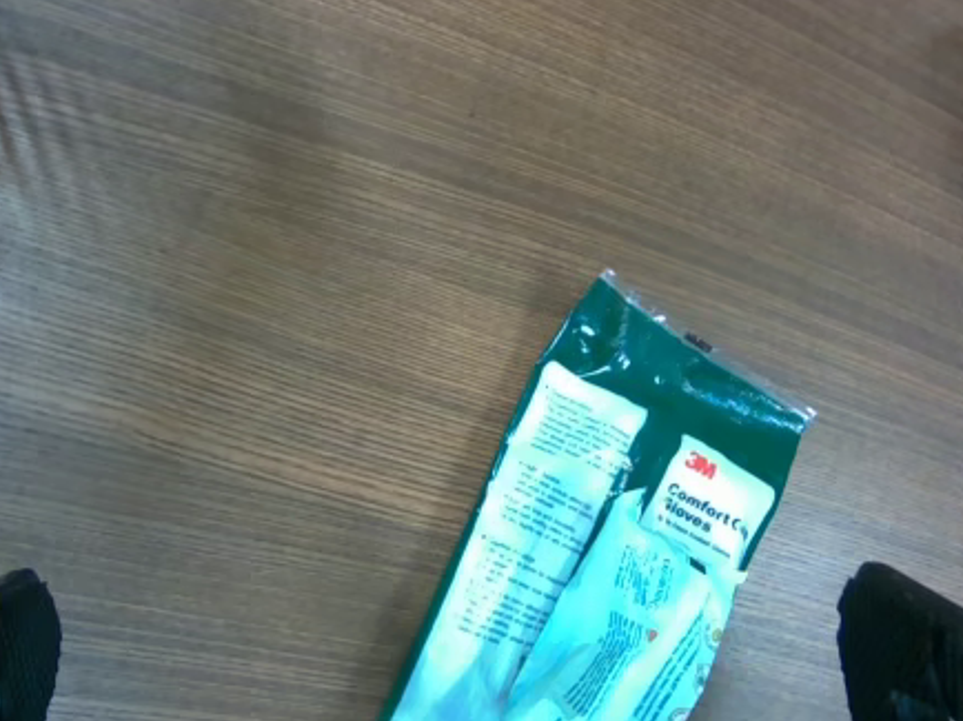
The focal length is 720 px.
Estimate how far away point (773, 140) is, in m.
0.36
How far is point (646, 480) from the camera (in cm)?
31.2
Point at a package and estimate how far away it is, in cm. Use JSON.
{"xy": [633, 489], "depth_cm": 31.0}
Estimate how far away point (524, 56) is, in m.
0.32
